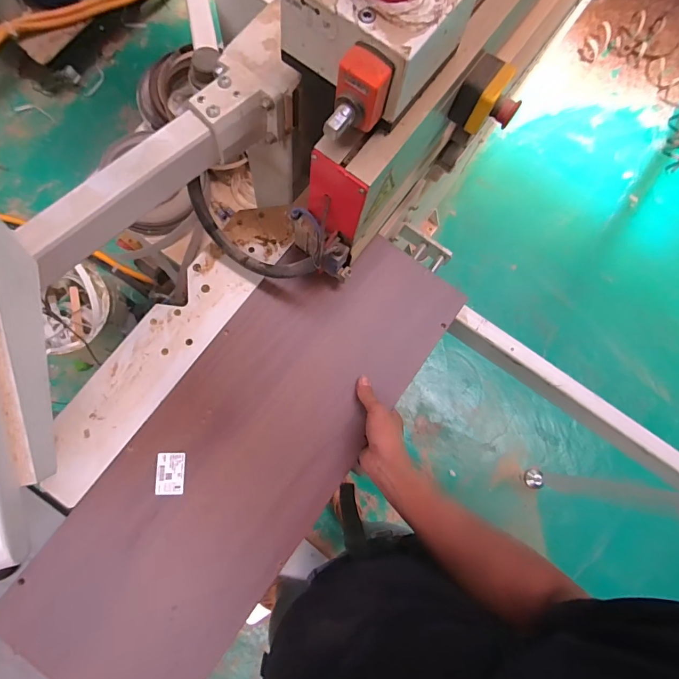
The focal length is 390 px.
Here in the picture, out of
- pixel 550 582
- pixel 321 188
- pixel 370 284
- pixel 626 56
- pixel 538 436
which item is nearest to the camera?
pixel 550 582

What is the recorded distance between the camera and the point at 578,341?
1.628m

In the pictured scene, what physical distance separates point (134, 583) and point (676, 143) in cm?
244.5

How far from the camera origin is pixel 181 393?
1.937 ft

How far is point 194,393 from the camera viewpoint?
0.593 metres

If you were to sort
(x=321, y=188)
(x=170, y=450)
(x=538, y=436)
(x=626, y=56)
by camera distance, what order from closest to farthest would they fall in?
1. (x=321, y=188)
2. (x=170, y=450)
3. (x=538, y=436)
4. (x=626, y=56)

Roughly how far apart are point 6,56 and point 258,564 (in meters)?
2.263

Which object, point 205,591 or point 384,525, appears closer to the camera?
point 205,591

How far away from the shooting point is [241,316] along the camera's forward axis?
633mm

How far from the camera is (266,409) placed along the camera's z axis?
2.003ft

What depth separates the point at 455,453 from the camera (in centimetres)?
151.9

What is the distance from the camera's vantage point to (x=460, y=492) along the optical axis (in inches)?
57.84

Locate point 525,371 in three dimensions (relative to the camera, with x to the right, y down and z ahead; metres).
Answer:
(0.390, 0.072, 0.847)

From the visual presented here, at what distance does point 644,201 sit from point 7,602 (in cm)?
232.3

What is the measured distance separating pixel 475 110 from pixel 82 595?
2.865 feet

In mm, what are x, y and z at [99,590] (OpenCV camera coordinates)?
(-338, 354, 515)

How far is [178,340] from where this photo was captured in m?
0.610

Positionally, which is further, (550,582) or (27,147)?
(27,147)

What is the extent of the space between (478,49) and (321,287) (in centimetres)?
37.0

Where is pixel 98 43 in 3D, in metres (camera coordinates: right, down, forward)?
(-1.029, -1.250, 1.694)

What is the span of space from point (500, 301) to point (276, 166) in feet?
4.134

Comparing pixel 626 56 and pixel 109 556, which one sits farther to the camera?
pixel 626 56

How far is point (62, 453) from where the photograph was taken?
0.548 m
